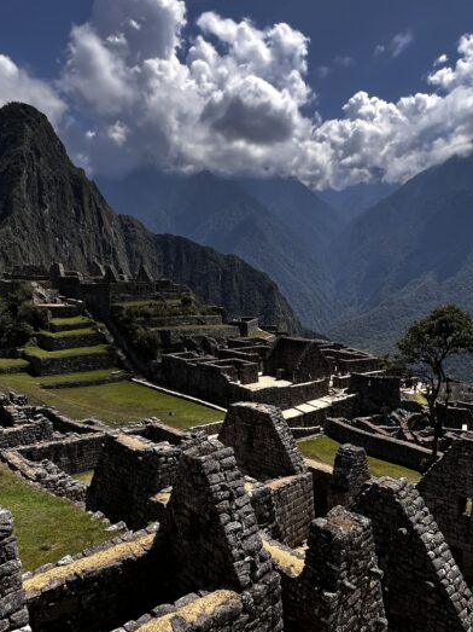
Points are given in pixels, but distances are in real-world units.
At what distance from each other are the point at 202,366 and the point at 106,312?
20.7 meters

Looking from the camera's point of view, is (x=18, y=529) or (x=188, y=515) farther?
(x=18, y=529)

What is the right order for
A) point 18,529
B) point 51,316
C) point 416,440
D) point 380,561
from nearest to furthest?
point 380,561, point 18,529, point 416,440, point 51,316

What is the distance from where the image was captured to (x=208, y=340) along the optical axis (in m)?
57.2

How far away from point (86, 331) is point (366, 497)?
51.2m

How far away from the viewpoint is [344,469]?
11457mm

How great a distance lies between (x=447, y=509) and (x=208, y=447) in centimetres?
795

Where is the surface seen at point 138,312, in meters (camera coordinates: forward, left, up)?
(59.81, 11.17, -0.20)

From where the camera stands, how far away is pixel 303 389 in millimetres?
41953

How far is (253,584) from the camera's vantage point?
243 inches

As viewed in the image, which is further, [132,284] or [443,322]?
[132,284]

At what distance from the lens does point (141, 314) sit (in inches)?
2362

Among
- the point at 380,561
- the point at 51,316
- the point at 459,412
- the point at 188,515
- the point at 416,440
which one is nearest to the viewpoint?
the point at 188,515

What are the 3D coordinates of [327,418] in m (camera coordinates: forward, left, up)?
(37.30, -7.05, -8.13)

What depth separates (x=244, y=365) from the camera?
155 ft

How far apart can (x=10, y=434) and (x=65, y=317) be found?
132ft

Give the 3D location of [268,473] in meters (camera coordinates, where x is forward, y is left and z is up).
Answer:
(12.39, -0.84, -4.09)

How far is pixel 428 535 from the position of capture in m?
7.93

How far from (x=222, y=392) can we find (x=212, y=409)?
3.48 meters

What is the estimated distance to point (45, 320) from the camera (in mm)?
55916

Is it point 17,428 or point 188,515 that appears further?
point 17,428

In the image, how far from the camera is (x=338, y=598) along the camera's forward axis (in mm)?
6399

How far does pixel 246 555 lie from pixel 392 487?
129 inches
